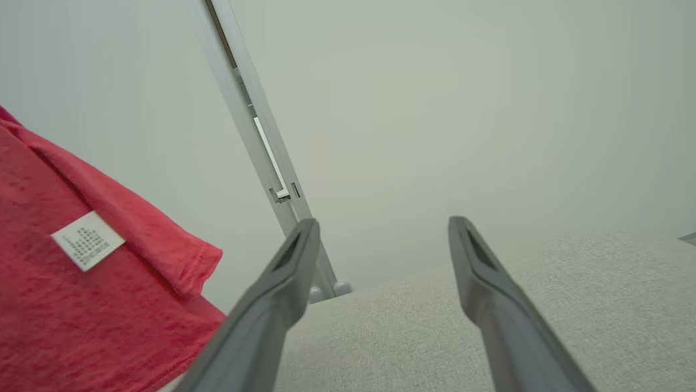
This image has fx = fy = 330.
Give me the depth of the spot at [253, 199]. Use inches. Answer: 30.1 in.
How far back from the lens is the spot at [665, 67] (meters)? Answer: 0.624 m.
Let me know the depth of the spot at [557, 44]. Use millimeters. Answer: 628 mm.
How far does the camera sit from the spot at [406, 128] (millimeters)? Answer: 691 mm.
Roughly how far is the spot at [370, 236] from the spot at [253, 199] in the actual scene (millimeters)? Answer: 279 mm.
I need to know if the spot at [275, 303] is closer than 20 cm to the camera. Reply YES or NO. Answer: YES.
